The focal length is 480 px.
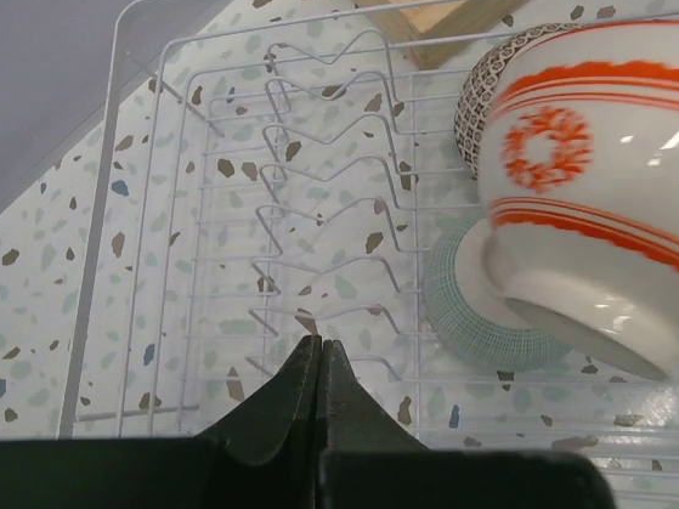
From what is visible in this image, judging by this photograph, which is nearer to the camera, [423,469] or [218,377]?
[423,469]

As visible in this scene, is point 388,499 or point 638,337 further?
point 638,337

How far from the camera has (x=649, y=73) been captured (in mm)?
115

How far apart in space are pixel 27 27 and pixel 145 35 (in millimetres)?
102

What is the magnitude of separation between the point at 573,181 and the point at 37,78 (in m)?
0.470

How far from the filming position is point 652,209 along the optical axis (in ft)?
0.375

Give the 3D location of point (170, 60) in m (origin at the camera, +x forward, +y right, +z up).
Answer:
(0.455, -0.160, 0.184)

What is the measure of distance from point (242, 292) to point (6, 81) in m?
0.277

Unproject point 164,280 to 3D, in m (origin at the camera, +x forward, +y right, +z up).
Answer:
(0.346, -0.127, -0.019)

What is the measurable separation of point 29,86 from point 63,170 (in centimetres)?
7.6

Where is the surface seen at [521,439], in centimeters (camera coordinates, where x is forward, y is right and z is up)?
(30.7, 12.1, -12.3)

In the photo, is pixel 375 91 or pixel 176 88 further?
pixel 176 88

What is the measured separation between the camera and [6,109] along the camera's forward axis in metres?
0.430

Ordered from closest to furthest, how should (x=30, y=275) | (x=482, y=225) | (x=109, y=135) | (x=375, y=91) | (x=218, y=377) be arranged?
(x=482, y=225) → (x=109, y=135) → (x=218, y=377) → (x=375, y=91) → (x=30, y=275)

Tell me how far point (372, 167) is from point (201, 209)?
149 millimetres

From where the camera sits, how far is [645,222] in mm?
116

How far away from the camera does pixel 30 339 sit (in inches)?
16.22

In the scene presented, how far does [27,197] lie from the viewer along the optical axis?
45.3 cm

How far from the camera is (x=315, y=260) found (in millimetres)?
372

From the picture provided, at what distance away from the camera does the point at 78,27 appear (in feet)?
1.378

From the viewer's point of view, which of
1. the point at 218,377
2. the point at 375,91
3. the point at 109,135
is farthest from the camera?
the point at 375,91

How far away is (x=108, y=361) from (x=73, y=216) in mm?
141

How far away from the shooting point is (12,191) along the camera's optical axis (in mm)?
460
